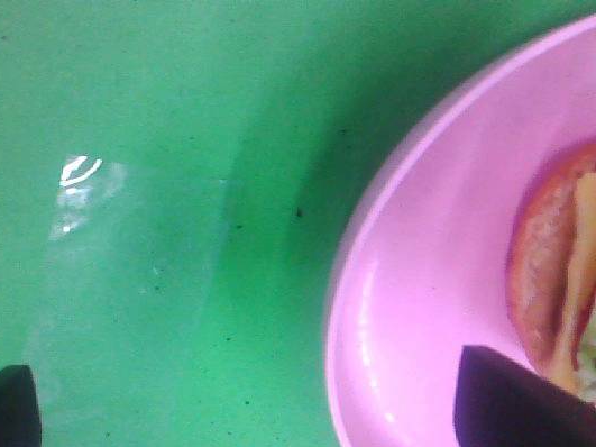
The axial distance from the jaws to the burger seen at (551, 271) is 79 millimetres.
The lateral shift required before the jaws line up with the pink plate seen at (405, 337) is 65 millimetres to the right.
The approach-axis offset between the TCP and the pink plate seen at (405, 337) is 85 millimetres.
Laterally, the burger seen at (551, 271) lies away from the gripper tips by 111 millimetres to the right.
